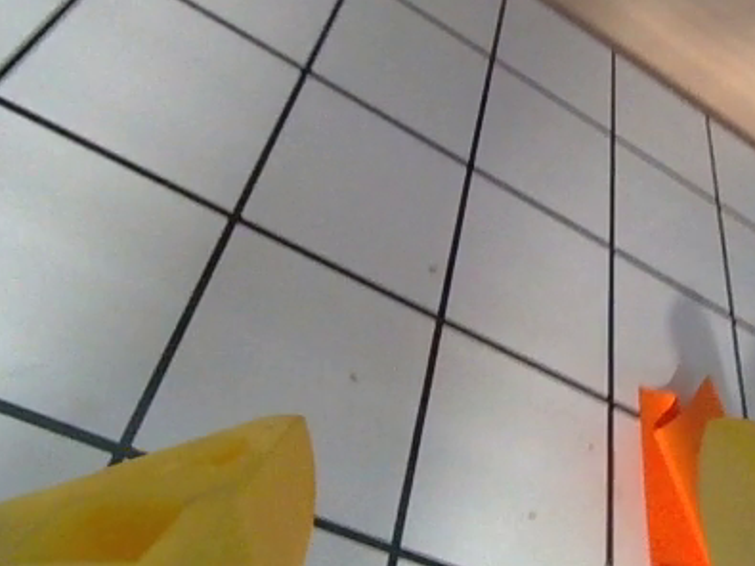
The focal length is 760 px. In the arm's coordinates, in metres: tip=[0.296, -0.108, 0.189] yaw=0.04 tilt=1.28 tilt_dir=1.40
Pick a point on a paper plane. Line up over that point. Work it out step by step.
Paper plane: at (671, 503)
Where the gripper would land: below the image
Offset right in the image ≈ 0.217 m
Offset up in the image ≈ 0.088 m
Image right, in the arm's axes = (cos(yaw), sin(yaw)) = (cos(0.04), sin(0.04)) = (0.999, 0.040)
Image up, in the arm's axes = (-sin(yaw), cos(yaw)) = (-0.040, 0.999)
Move = offset right × image right + offset up × image up = 0.217 × (0.999, 0.040) + 0.088 × (-0.040, 0.999) = (0.213, 0.097) m
New position = tip + move = (0.296, -0.108) + (0.213, 0.097) = (0.509, -0.011) m
Distance to move = √(0.213² + 0.097²) = 0.234 m
Lined up before moving (within 0.02 m)? 0.234 ≥ 0.02, so no
